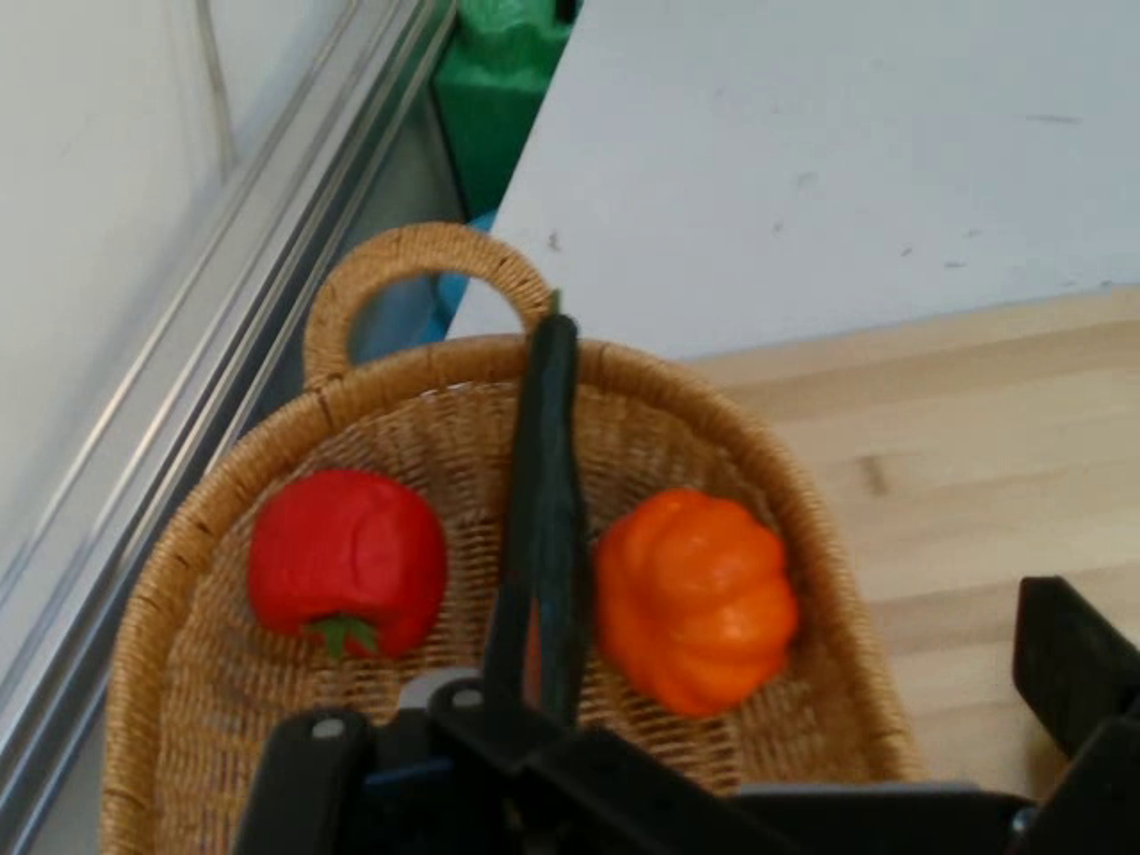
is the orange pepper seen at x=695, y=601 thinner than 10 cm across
yes
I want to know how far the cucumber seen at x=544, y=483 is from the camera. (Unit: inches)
Depth: 15.6 in.
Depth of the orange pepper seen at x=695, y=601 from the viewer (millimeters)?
Estimated at 366 mm.
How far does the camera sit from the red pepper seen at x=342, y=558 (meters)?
Close to 0.396 m.
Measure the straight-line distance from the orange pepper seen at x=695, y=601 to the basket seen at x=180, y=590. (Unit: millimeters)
194 mm or so.
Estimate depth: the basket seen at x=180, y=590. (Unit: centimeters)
Looks like 40.8 cm.
